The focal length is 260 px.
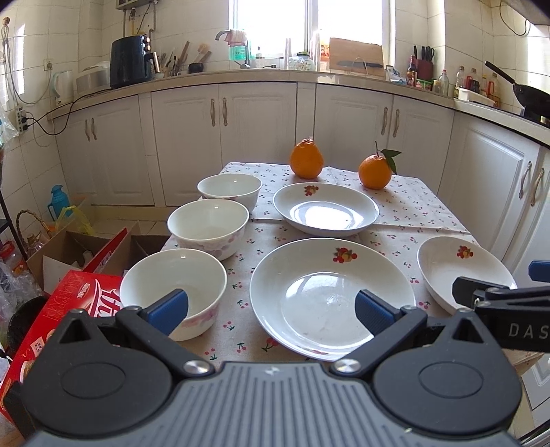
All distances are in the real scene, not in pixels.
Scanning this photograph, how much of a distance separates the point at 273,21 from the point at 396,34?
825 millimetres

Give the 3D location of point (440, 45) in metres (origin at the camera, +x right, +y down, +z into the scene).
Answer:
(1.033, -1.137, 0.990)

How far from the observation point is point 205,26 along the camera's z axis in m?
1.234

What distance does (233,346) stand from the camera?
0.751ft

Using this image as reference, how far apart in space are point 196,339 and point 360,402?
222 mm

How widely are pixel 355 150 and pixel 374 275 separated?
3.378ft

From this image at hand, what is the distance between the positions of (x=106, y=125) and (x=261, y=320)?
150.4cm

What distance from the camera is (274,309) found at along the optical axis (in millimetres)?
255

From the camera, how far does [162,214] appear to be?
4.798 ft

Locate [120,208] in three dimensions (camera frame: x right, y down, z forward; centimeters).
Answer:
(-98.6, -15.0, 145.4)

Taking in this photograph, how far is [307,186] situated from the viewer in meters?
0.495

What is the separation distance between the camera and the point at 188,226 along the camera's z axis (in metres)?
0.352

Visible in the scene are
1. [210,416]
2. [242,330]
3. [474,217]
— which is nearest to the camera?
[210,416]

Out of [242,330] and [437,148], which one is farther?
[437,148]

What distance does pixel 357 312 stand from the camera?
0.429 ft

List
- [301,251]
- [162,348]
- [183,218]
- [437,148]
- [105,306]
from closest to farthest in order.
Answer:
1. [162,348]
2. [301,251]
3. [183,218]
4. [105,306]
5. [437,148]

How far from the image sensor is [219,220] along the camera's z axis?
1.225ft

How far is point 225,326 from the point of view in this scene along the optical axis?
0.249 meters

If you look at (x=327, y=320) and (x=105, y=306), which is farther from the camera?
(x=105, y=306)

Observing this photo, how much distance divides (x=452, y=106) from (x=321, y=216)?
111.7 cm

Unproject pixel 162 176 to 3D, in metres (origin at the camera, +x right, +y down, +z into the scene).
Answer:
(-0.621, -0.308, 1.330)

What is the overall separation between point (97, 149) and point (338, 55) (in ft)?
5.187

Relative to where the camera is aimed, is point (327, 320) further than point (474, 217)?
No
